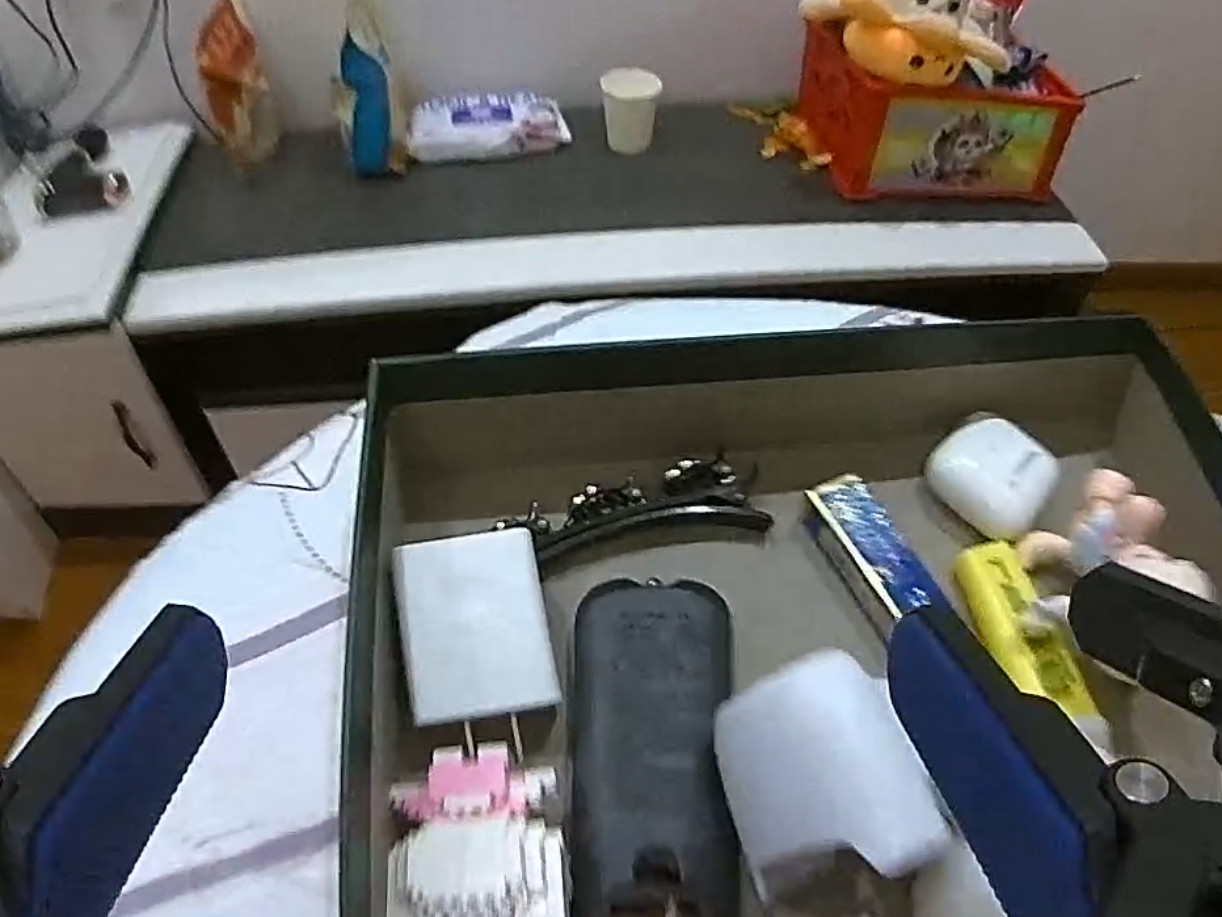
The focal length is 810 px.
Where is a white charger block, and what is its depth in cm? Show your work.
Location: (477, 650)
Edges: (401, 638), (546, 615)
Apparent span = √((546 - 401)² + (638 - 615)²) = 147 px
Actual span ≈ 3.9 cm
Distance from the camera = focal length · actual span / apparent span = 810 · 3.9 / 147 = 21.5 cm
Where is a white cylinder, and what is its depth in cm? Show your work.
Location: (631, 93)
Edges: (631, 68), (631, 154)
Apparent span = 154 - 68 = 86 px
Actual span ≈ 10.7 cm
Distance from the camera = focal length · actual span / apparent span = 810 · 10.7 / 86 = 100.8 cm
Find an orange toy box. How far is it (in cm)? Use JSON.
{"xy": [893, 141], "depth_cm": 85.9}
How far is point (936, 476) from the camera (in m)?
0.25
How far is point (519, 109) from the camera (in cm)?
99.7
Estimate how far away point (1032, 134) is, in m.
0.85
